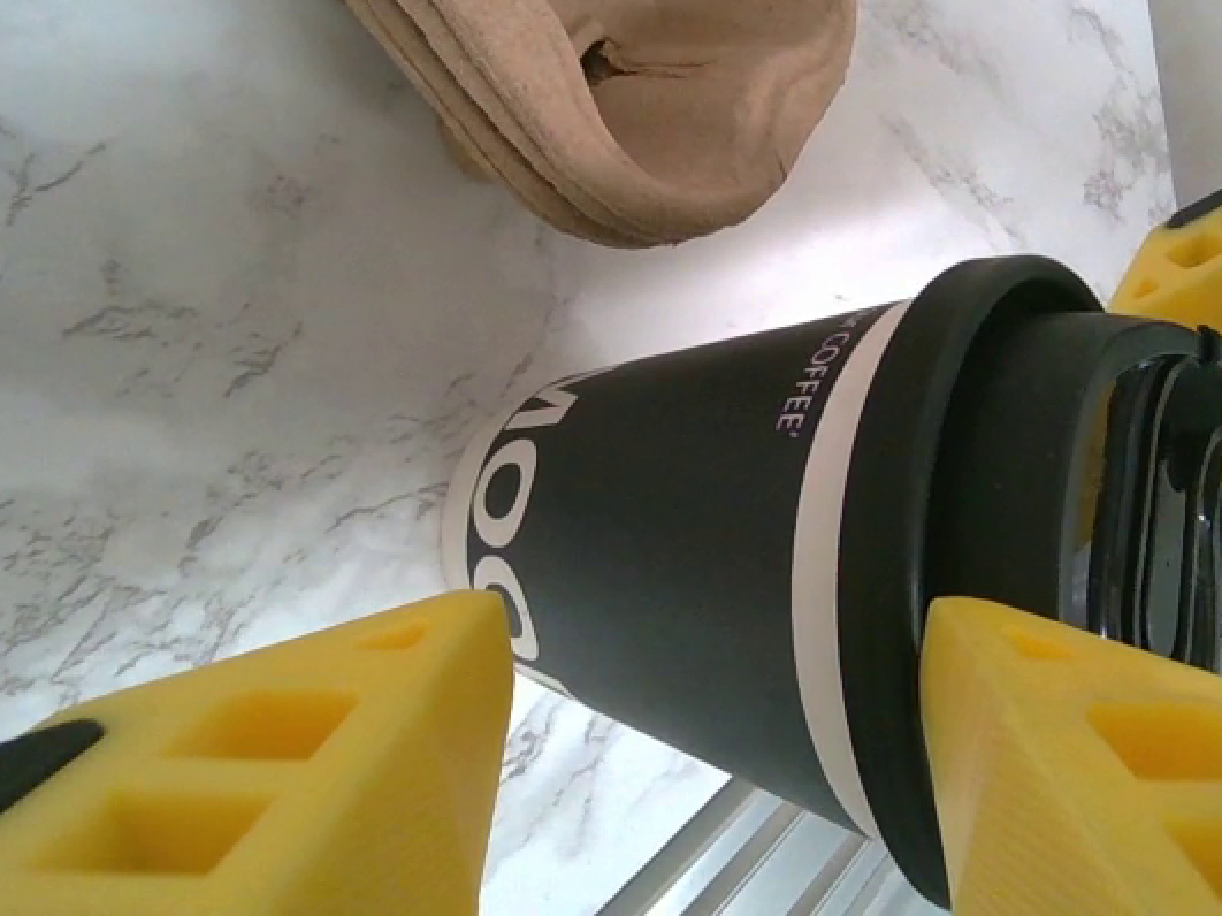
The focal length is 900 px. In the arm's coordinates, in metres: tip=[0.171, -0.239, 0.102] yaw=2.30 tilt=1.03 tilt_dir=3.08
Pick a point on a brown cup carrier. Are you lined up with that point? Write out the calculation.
Brown cup carrier: at (638, 65)
Spot straight below the gripper: (307, 571)
Gap right in the image ≈ 0.048 m
Gap up in the image ≈ 0.100 m
Image right, in the arm's axes = (cos(yaw), sin(yaw)) = (cos(2.30), sin(2.30)) = (-0.666, 0.746)
Image up, in the arm's axes = (-sin(yaw), cos(yaw)) = (-0.746, -0.666)
Move = gap right × image right + gap up × image up = 0.048 × (-0.666, 0.746) + 0.100 × (-0.746, -0.666) = (-0.107, -0.031) m
New position = tip + move = (0.171, -0.239) + (-0.107, -0.031) = (0.064, -0.270) m
Distance to move = √((-0.107)² + (-0.031)²) = 0.111 m
Lined up (within 0.02 m)? 0.111 ≥ 0.02, so no
